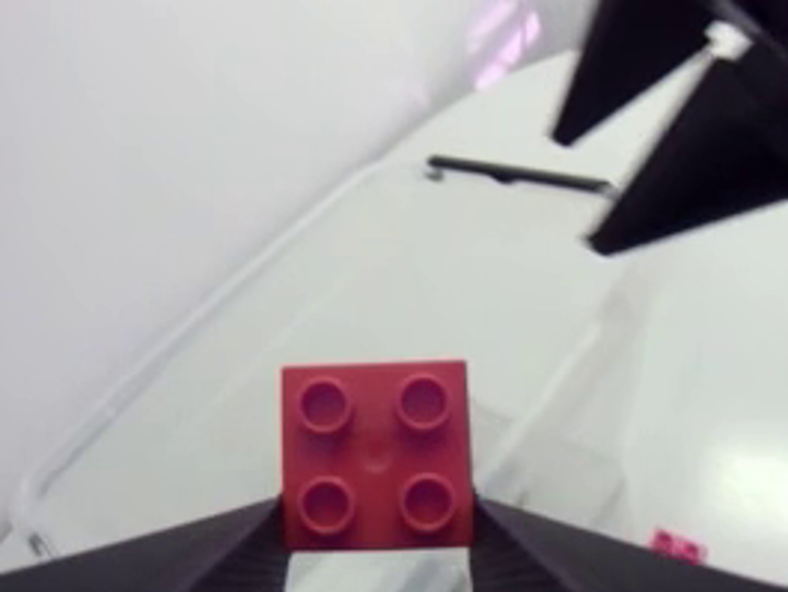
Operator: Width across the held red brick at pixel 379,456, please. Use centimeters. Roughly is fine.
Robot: 3cm.
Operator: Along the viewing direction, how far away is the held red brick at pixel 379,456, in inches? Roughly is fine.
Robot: 4in.
